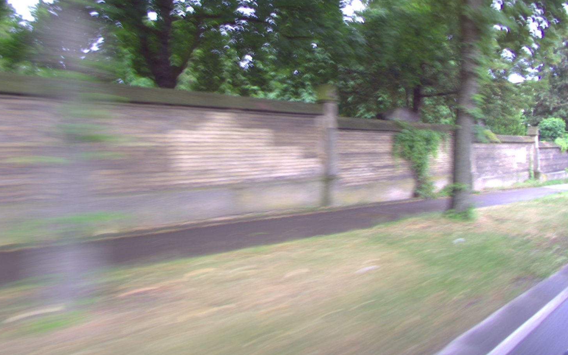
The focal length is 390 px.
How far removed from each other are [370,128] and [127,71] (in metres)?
12.6

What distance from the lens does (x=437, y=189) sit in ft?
47.2

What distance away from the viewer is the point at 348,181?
433 inches

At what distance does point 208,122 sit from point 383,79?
1006 cm

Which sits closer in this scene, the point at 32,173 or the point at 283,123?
the point at 32,173

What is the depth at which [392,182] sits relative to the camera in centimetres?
1242

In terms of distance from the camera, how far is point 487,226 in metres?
7.46

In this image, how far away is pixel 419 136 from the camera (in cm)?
1282

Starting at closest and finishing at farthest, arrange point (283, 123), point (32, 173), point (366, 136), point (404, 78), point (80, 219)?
1. point (32, 173)
2. point (80, 219)
3. point (283, 123)
4. point (366, 136)
5. point (404, 78)

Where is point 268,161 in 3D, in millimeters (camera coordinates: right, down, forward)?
(-373, -374, 9020)

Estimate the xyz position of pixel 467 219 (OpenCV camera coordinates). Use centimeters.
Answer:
(361, 79, 784)

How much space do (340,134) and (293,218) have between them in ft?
11.0

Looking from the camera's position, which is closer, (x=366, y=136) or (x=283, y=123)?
(x=283, y=123)

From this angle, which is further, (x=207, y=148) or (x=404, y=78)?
(x=404, y=78)

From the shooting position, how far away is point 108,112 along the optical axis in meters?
6.53

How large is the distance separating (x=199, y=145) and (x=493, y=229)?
583 cm

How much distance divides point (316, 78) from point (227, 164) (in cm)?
1159

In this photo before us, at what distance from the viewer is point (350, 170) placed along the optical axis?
11087 millimetres

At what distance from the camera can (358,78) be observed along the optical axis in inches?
662

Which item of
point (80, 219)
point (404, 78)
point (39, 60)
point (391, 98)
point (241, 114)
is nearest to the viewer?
point (80, 219)

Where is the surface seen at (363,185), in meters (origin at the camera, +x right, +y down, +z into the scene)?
(2.31, 0.22, 11.42)

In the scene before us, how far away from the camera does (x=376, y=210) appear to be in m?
10.1

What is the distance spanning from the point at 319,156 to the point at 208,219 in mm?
3665
